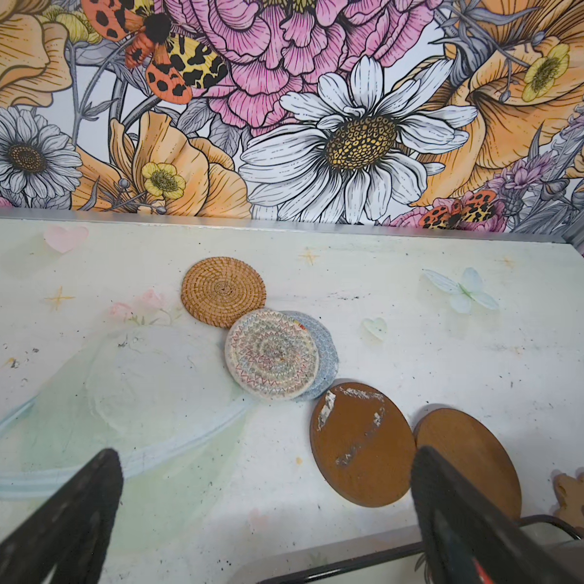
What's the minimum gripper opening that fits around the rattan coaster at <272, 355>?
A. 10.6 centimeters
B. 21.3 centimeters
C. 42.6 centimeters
A.
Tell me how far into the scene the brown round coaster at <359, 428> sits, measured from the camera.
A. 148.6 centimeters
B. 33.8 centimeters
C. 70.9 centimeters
B.
